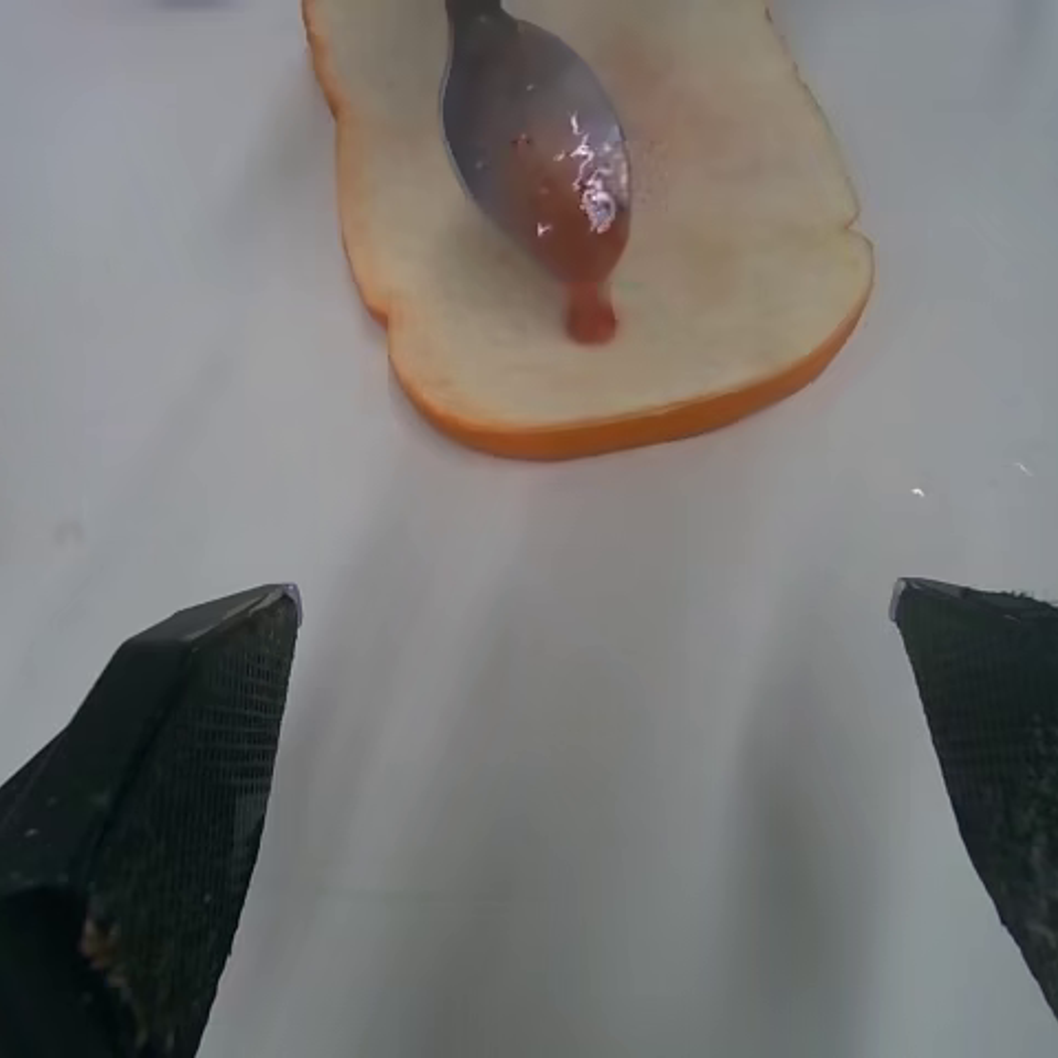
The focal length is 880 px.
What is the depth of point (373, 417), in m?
0.170
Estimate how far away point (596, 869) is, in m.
0.133
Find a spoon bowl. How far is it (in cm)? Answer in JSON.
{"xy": [534, 133], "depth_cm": 14.3}
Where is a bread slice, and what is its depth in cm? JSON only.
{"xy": [704, 265], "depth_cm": 16.5}
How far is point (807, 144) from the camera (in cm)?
17.7
